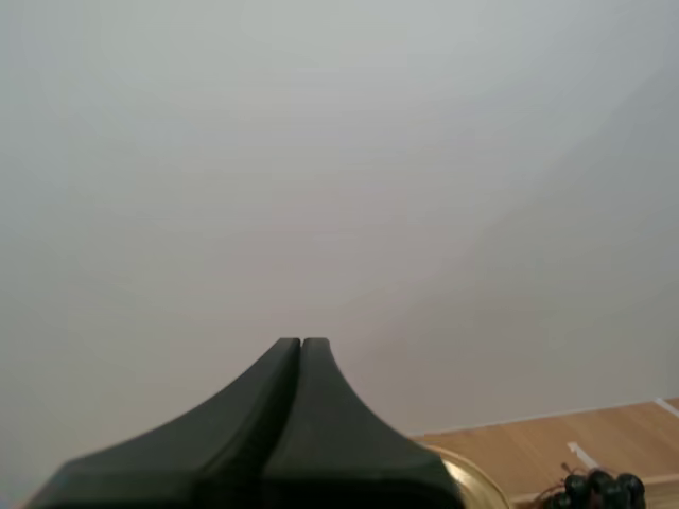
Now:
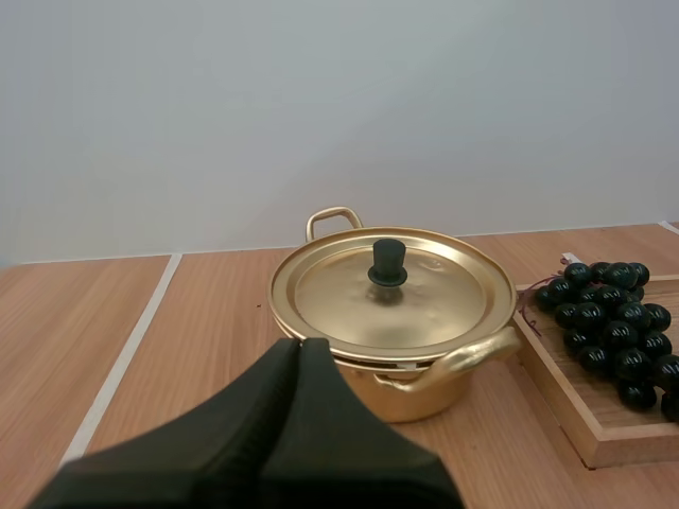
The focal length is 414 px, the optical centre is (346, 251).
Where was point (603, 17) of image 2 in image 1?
[553, 245]
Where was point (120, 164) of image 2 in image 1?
[163, 389]
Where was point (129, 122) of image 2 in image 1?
[175, 354]
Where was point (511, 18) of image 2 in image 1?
[481, 253]
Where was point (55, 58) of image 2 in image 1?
[123, 312]
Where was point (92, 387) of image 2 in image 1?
out of view
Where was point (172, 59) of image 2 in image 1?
[213, 305]
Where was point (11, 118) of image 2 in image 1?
[80, 359]
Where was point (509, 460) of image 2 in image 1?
out of view
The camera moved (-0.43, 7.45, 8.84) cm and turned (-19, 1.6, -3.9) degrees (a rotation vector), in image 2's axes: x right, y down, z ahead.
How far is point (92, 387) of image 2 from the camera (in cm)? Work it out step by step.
Match in image 1: out of view, so can't triangulate
Depth by eye ~ 31.3 cm
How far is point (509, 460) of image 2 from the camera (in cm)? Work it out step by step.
Match in image 1: out of view, so can't triangulate
Depth by eye ~ 25.1 cm
